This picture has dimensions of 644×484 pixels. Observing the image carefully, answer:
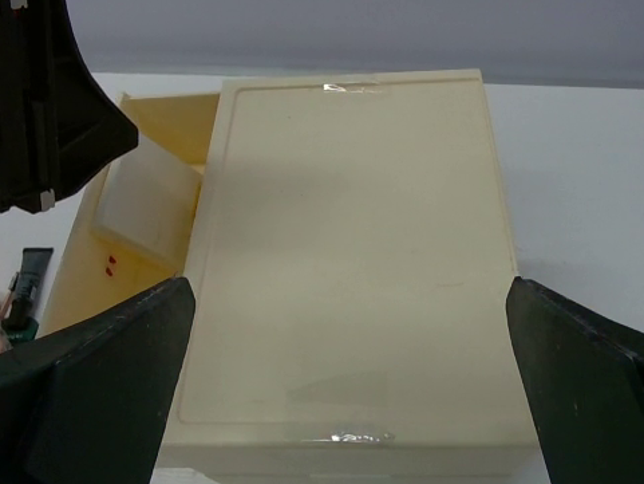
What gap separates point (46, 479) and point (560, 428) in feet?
0.314

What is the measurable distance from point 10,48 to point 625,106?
634 millimetres

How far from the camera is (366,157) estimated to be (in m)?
0.300

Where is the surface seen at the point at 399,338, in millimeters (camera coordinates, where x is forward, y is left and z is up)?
(243, -36, -44)

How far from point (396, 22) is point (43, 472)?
0.635 meters

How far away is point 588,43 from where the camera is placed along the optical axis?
60.6 cm

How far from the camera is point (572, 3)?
1.855 feet

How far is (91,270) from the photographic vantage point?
306 mm

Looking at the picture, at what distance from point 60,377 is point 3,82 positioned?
15.0 centimetres

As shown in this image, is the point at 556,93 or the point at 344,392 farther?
the point at 556,93

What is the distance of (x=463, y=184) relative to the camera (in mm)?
281

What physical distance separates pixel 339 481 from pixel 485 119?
23.1 centimetres

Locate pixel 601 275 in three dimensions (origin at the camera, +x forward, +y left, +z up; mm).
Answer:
(500, -272, -33)

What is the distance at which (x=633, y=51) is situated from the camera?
605mm

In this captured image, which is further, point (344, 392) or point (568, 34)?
point (568, 34)

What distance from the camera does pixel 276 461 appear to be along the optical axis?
10.22 inches

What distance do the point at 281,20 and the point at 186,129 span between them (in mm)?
338

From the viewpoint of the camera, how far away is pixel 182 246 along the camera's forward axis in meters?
0.360

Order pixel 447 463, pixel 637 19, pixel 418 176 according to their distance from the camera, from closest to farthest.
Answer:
1. pixel 447 463
2. pixel 418 176
3. pixel 637 19

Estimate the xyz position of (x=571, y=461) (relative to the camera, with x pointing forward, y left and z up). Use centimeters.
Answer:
(10.5, -5.0, -4.4)

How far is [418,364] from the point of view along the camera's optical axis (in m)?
0.235

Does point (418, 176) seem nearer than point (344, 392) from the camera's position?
No

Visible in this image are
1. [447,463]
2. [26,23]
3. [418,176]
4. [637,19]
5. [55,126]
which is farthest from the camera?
[637,19]
